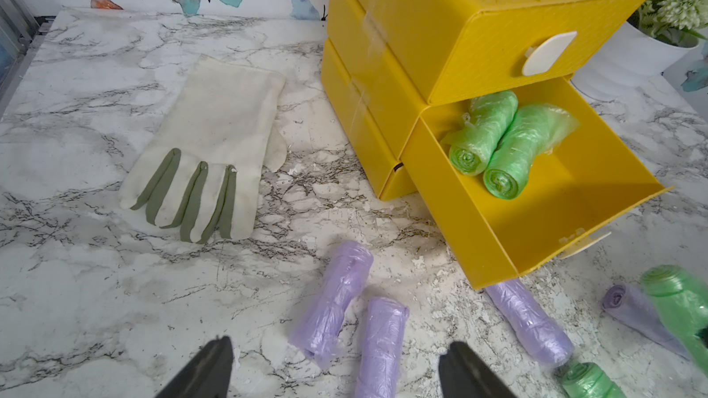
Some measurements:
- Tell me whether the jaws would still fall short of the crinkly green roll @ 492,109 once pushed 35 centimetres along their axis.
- No.
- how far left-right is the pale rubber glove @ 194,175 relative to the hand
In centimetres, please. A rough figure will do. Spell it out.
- Left sixteen centimetres.
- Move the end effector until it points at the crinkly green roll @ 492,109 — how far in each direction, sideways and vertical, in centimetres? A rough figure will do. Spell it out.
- Right sixteen centimetres and up two centimetres.
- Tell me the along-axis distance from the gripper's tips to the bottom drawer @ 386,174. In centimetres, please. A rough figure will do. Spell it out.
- Twenty-three centimetres.
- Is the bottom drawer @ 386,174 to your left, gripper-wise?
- No.
